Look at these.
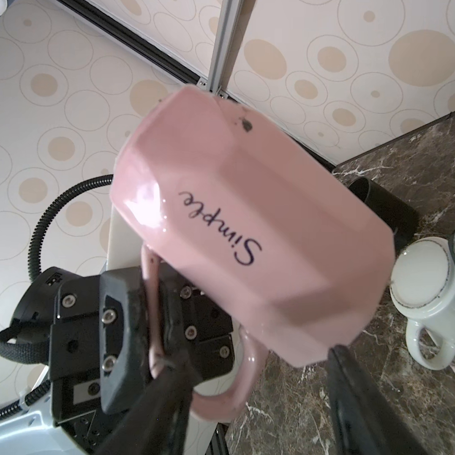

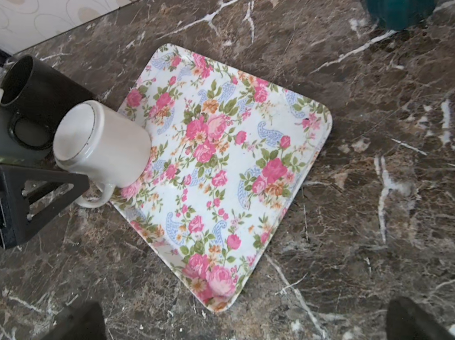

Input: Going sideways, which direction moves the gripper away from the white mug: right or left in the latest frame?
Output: right
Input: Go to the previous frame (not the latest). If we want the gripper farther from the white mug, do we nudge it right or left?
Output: left
